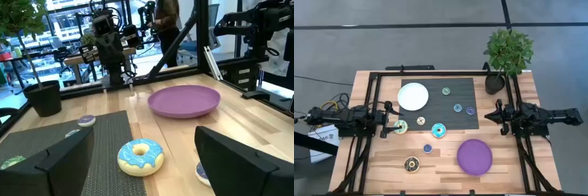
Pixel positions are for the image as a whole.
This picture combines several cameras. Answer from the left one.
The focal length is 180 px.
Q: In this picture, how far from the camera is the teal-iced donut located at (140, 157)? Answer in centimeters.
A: In camera coordinates, the teal-iced donut located at (140, 157) has a depth of 30.7 cm.
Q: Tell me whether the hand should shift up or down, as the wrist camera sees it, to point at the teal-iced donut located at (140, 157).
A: To face the teal-iced donut located at (140, 157) head-on, the arm should shift in its camera frame down.
